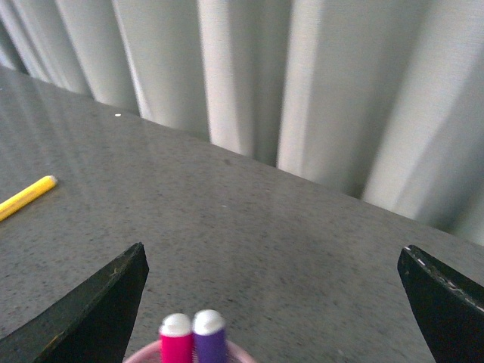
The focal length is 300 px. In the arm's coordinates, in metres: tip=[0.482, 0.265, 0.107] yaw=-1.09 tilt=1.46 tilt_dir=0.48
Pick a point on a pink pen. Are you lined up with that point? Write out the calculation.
Pink pen: at (176, 344)
Where the gripper would land, going straight down: below the image
Gap right in the image ≈ -0.039 m
Gap up in the image ≈ 0.000 m
Image right, in the arm's axes = (cos(yaw), sin(yaw)) = (cos(-1.09), sin(-1.09)) = (0.462, -0.887)
Image up, in the arm's axes = (-sin(yaw), cos(yaw)) = (0.887, 0.462)
Move = gap right × image right + gap up × image up = -0.039 × (0.462, -0.887) + 0.000 × (0.887, 0.462) = (-0.018, 0.035) m
New position = tip + move = (0.482, 0.265) + (-0.018, 0.035) = (0.464, 0.300) m
Length of the move = √((-0.018)² + 0.035²) = 0.039 m
Lined up (within 0.02 m)? 0.039 ≥ 0.02, so no
